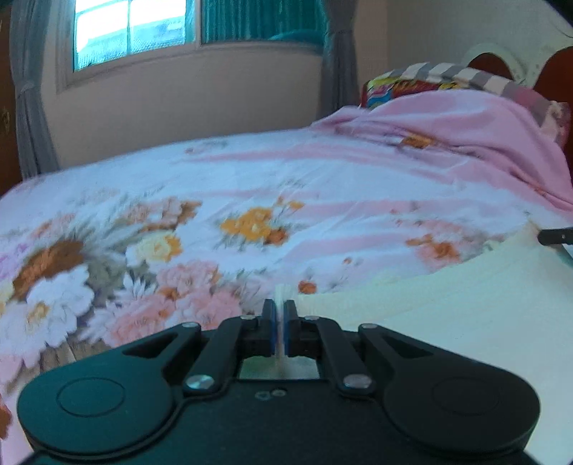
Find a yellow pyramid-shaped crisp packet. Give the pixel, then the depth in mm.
The camera can't see the yellow pyramid-shaped crisp packet from here.

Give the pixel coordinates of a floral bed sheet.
(251, 200)

